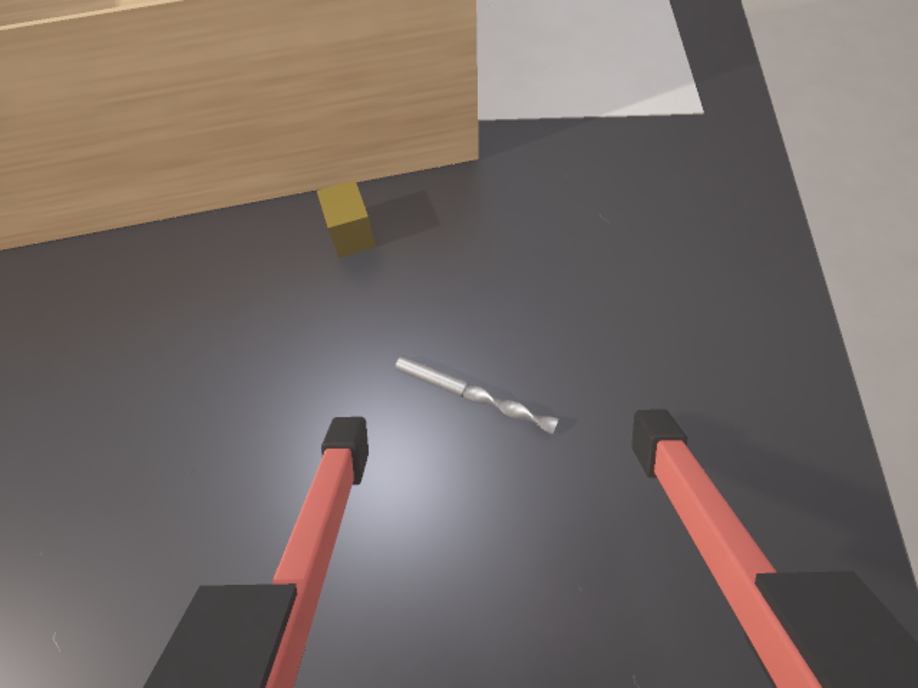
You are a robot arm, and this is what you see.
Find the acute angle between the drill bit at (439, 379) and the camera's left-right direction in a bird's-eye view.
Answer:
25 deg.
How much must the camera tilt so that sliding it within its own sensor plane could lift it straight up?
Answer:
60 deg.
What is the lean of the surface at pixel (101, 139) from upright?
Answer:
0 deg.
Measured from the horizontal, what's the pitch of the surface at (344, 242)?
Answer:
90 deg.
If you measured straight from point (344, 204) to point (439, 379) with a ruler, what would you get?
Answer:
96 mm.
